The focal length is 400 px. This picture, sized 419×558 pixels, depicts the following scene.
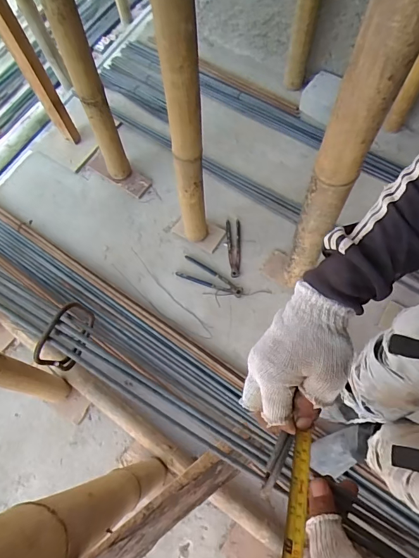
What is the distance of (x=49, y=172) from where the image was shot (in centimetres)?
154.8

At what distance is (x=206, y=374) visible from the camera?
1288 mm

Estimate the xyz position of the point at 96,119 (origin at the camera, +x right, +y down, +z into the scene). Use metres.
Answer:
(-0.346, -0.488, 1.211)

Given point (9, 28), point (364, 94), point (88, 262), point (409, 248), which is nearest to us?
point (409, 248)

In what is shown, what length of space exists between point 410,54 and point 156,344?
1.048 metres

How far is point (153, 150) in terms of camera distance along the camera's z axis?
4.991ft

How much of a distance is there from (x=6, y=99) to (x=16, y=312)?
1341 millimetres

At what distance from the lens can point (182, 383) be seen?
1.275m

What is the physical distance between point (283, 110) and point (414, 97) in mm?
454

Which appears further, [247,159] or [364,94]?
[247,159]

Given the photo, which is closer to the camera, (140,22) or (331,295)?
(331,295)

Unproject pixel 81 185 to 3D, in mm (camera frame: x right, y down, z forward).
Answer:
(-494, -360, 1523)

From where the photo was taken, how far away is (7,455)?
125.5 centimetres

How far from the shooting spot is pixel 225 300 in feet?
4.513

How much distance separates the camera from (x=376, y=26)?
513 millimetres

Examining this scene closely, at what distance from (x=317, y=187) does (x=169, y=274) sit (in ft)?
2.271

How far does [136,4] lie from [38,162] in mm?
899

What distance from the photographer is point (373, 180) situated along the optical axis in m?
1.433

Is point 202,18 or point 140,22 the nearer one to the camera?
point 202,18

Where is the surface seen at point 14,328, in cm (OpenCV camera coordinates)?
(-67.4, 17.2, 137.0)

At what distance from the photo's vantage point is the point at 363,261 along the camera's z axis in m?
0.341

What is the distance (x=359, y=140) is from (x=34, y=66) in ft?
3.626

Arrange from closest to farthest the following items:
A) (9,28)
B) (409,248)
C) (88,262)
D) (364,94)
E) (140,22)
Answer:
(409,248) < (364,94) < (9,28) < (88,262) < (140,22)
